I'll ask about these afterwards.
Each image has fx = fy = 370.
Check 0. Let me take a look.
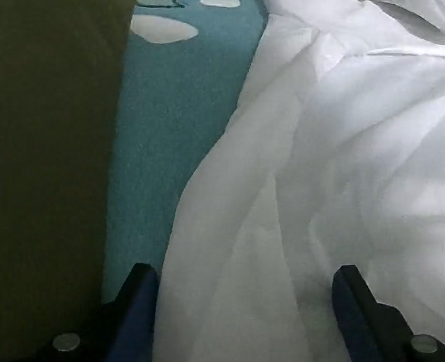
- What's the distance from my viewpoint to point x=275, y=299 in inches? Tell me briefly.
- Maybe 4.6 inches.
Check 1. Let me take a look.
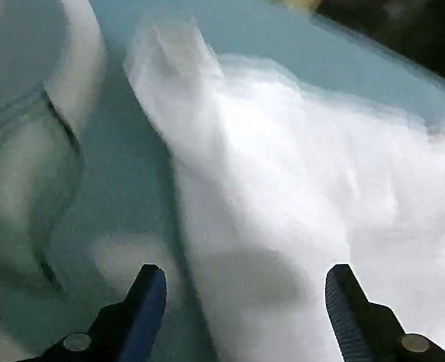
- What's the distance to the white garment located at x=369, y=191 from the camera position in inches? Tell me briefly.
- Around 8.3 inches.
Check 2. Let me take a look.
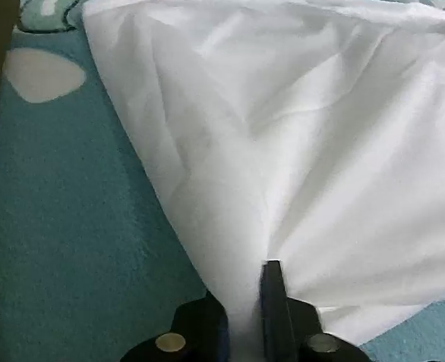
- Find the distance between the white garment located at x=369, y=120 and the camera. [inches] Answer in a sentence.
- I'd estimate 6.6 inches.
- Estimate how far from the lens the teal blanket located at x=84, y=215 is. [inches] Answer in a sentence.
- The teal blanket located at x=84, y=215 sits about 5.6 inches away.
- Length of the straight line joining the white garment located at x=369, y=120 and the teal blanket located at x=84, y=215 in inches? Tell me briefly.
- Close to 5.5 inches.
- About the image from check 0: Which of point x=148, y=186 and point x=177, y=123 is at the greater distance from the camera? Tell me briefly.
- Looks like point x=177, y=123.
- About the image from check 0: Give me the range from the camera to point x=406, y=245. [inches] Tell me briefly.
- Estimated at 5.0 inches.
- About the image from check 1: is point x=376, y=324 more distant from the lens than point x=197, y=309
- no
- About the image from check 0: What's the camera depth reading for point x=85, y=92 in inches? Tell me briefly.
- Depth: 6.6 inches.
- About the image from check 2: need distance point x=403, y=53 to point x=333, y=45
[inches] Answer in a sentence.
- They're about 2.0 inches apart.
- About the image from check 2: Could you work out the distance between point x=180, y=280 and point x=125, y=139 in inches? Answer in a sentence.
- The distance is about 2.8 inches.
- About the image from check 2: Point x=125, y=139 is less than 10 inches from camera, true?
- yes
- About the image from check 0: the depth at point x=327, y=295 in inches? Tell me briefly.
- Roughly 4.7 inches.
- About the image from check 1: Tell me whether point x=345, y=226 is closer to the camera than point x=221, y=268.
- no
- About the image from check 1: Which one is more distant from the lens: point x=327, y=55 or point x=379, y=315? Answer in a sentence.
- Point x=327, y=55 sits farther back.
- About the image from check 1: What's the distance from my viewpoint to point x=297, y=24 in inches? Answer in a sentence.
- That's 12.3 inches.
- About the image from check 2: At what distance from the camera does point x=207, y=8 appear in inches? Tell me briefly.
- Estimated at 8.7 inches.
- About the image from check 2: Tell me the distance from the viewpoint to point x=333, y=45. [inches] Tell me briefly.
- Approximately 8.3 inches.
